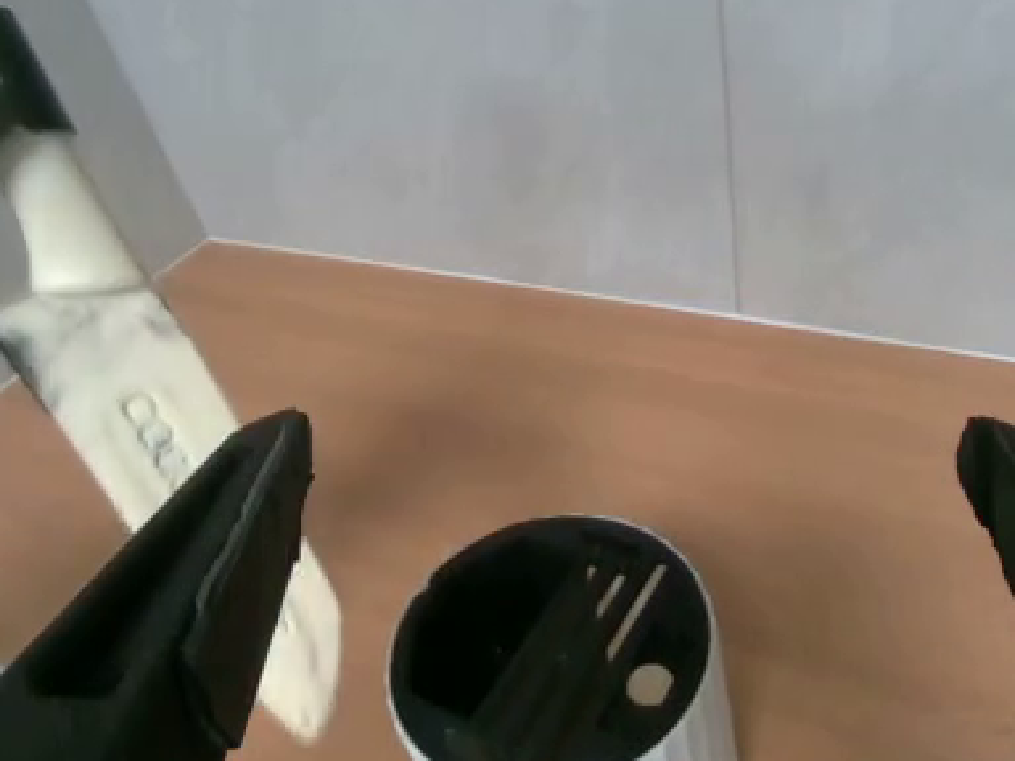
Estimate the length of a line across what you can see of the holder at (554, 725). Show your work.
True size ≈ 13.8 cm
Opposite edges: (407, 747), (727, 701)
Apparent size = √((727 − 407)² + (747 − 701)²) = 323 px
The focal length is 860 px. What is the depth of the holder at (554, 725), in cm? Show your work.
Depth = focal length × true size ÷ apparent size = 860 × 13.8 ÷ 323 = 36.7 cm
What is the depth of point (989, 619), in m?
0.583
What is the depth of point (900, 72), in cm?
63.6
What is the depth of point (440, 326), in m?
0.992
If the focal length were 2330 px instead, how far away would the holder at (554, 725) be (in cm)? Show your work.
Depth = focal length × true size ÷ apparent size = 2330 × 13.8 ÷ 323 = 99.5 cm
